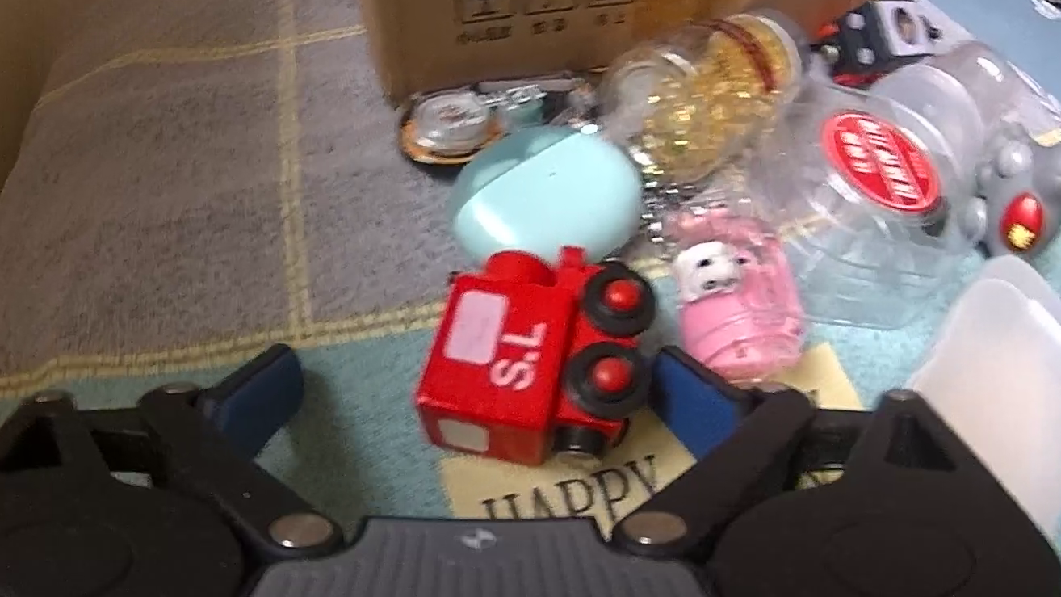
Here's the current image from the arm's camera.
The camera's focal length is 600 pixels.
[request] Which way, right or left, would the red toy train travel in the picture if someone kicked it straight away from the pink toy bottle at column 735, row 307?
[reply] left
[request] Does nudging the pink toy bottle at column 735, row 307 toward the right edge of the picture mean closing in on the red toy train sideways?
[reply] no
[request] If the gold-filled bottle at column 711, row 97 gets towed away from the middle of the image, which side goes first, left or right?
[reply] right
